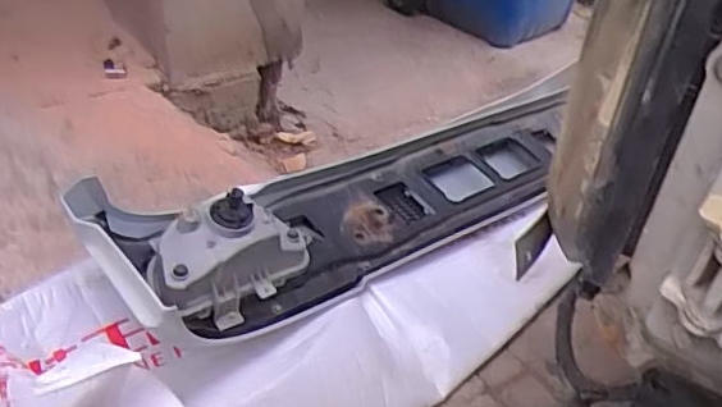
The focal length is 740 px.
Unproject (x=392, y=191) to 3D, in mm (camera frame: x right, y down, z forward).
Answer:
(67, -26, 1573)

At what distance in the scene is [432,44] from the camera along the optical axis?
257.3 cm

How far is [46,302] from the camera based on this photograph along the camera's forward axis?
1.16 m

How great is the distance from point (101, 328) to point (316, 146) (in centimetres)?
88.8

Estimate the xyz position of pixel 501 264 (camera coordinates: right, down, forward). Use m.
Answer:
(0.289, 0.125, 1.528)

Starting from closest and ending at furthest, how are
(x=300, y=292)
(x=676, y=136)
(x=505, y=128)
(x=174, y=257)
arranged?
(x=676, y=136) → (x=174, y=257) → (x=300, y=292) → (x=505, y=128)

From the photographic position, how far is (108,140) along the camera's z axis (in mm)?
1535

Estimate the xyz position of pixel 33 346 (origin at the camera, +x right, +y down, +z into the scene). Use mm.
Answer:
(-493, 215, 1117)

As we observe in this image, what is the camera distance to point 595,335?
1510mm

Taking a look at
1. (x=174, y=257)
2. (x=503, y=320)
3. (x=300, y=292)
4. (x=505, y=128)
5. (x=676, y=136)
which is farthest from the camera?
(x=505, y=128)

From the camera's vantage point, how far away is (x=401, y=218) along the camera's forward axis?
1.50 metres

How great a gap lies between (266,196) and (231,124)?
0.49 metres

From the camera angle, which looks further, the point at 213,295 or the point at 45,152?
the point at 45,152

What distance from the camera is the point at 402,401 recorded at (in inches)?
46.79

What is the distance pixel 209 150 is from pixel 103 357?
0.74 m

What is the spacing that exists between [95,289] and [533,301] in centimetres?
81.1

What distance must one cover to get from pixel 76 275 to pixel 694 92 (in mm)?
1047

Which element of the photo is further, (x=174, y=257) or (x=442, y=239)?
(x=442, y=239)

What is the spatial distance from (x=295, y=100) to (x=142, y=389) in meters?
1.23

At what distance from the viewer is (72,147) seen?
56.74 inches

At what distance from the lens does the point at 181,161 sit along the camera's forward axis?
155.5cm

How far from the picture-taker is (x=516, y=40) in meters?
2.70
